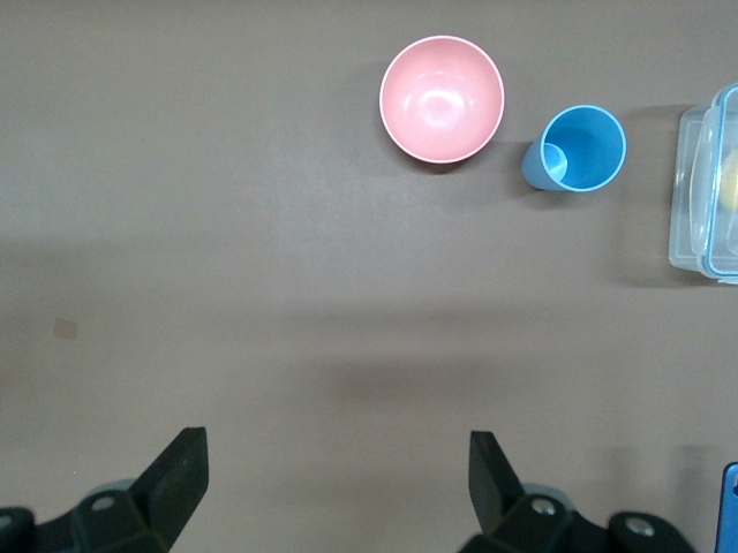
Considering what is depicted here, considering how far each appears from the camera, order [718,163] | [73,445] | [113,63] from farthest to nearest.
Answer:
1. [73,445]
2. [113,63]
3. [718,163]

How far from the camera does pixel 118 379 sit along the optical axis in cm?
57.3

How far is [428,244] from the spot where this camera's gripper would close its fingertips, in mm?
409

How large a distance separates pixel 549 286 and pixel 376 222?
0.750ft

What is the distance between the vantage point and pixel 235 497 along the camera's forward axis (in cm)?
58.3

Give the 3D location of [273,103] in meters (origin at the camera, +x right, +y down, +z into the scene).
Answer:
(-0.120, -0.214, 0.542)

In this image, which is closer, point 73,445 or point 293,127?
point 293,127

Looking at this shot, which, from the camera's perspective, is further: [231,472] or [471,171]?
[231,472]

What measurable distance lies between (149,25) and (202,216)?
0.782ft

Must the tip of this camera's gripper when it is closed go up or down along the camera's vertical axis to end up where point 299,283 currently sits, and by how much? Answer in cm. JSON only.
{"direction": "up", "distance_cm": 5.3}

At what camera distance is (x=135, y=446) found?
580 mm

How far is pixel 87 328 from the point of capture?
1.866ft

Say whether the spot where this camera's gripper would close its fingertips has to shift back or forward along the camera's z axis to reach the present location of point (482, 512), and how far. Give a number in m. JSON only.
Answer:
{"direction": "back", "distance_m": 0.034}

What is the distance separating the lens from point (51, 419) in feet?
1.900

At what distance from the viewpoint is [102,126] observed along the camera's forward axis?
0.548 m

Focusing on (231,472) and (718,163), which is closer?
(718,163)

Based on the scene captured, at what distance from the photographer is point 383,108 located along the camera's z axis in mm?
498

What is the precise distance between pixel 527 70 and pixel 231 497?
656mm

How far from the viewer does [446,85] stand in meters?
0.521

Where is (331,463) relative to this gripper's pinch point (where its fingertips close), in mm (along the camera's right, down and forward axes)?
(-42, 181, 413)

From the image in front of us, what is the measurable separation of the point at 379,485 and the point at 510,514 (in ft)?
1.708

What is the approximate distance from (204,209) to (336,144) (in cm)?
18.2

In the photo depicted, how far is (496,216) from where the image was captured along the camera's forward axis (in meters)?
0.547

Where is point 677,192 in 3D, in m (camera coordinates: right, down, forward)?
(0.370, -0.104, 0.535)

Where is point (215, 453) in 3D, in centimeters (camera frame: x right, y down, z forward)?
(-20.5, 22.9, 57.8)

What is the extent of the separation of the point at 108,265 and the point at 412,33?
47.3cm

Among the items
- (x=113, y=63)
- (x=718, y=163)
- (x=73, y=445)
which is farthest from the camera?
(x=73, y=445)
